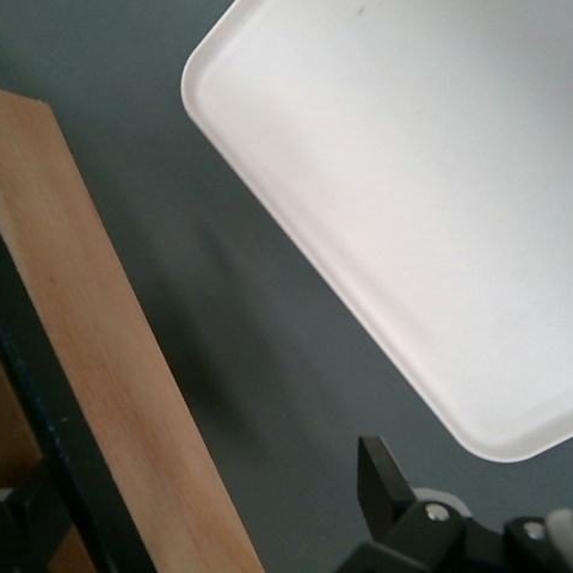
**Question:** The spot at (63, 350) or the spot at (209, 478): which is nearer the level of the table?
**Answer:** It's the spot at (209, 478).

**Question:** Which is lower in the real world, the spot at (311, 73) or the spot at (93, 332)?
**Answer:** It's the spot at (311, 73).

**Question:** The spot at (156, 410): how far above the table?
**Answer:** It's 20.0 cm up.

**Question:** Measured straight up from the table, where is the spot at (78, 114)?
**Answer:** It's 0.0 cm up.

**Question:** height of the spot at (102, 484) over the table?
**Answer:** Its height is 26.9 cm.

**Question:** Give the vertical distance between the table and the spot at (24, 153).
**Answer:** Its height is 20.0 cm.

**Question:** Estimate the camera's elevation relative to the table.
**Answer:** The camera is at 35.4 cm.

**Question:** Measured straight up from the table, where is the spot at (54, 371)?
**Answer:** It's 26.5 cm up.

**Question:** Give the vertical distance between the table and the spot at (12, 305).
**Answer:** Its height is 26.8 cm.

